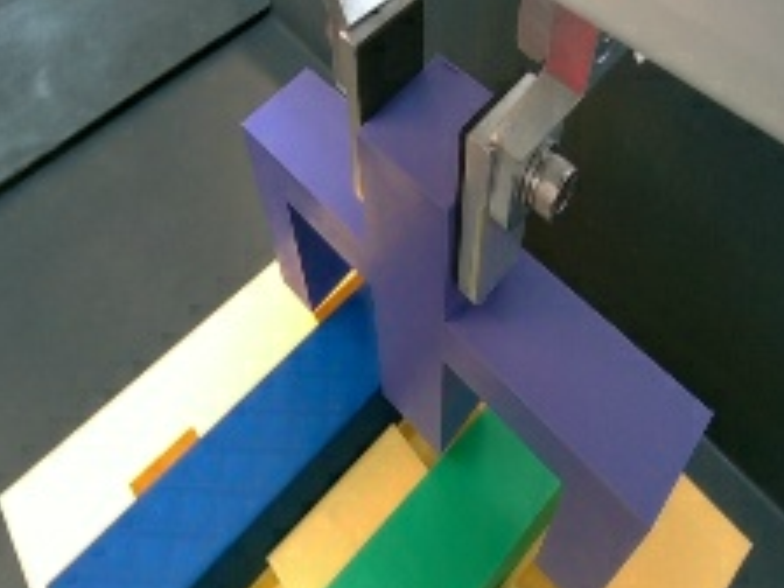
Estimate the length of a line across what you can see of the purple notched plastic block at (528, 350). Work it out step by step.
Real span ≈ 15.3 cm
Edges: (297, 83), (660, 504)
Span in pixels = √((660 - 297)² + (504 - 83)²) = 556 px
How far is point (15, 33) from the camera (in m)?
0.401
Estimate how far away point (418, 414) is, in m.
0.200
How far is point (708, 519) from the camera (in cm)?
22.7
